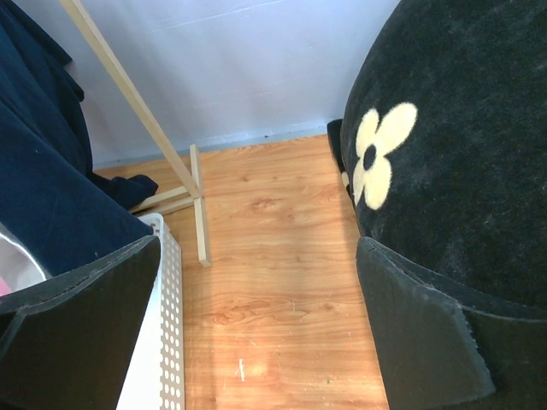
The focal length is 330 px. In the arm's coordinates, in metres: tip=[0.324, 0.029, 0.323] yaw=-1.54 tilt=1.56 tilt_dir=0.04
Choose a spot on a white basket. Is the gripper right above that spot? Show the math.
White basket: at (155, 379)
Going straight down, the gripper lands at: (325, 386)
Offset right in the image ≈ -0.171 m
Offset up in the image ≈ -0.003 m
Image right, in the arm's axes = (cos(yaw), sin(yaw)) = (cos(-1.54), sin(-1.54)) = (0.031, -1.000)
Image up, in the arm's axes = (-sin(yaw), cos(yaw)) = (1.000, 0.031)
Move = offset right * image right + offset up * image up = -0.171 * (0.031, -1.000) + (-0.003) * (1.000, 0.031) = (-0.008, 0.171) m
New position = tip + move = (0.324, 0.029) + (-0.008, 0.171) = (0.316, 0.200) m
Distance to move = sqrt((-0.008)^2 + 0.171^2) = 0.171 m
Lined up (within 0.02 m)? 0.171 >= 0.02, so no
